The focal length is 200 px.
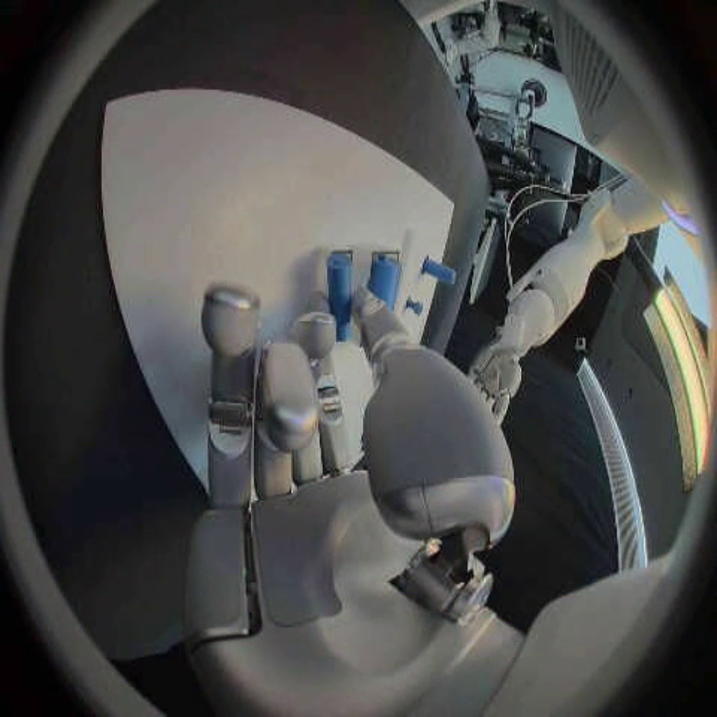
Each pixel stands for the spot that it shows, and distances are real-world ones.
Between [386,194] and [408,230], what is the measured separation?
2.32 inches

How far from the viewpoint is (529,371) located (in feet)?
5.138

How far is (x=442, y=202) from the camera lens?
248 mm

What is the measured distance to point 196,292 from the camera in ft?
0.249

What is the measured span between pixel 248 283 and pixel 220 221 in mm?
30

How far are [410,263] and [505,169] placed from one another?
546mm

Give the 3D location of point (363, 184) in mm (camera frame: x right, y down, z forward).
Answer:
(7, -104, 131)

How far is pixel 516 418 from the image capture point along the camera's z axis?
1.158 m

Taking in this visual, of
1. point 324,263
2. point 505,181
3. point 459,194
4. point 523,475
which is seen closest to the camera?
point 324,263

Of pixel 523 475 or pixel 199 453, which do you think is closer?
pixel 199 453

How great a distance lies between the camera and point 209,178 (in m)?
0.061

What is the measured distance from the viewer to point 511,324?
300 mm

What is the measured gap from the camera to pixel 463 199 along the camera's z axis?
0.321 metres

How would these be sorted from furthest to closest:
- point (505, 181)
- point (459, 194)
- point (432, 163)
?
point (505, 181) > point (459, 194) > point (432, 163)

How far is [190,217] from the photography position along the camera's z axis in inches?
2.42

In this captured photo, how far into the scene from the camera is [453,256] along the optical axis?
0.379 m

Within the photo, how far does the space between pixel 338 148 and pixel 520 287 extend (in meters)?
0.401

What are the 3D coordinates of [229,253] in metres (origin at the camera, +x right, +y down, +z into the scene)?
(-0.061, -0.041, 0.082)

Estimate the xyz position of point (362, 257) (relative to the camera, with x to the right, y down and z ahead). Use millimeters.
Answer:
(6, -66, 159)

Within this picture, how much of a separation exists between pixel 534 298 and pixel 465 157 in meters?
0.239

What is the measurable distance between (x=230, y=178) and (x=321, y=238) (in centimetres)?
6.5

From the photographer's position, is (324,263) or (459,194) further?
(459,194)

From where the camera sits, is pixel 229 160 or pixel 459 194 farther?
pixel 459 194
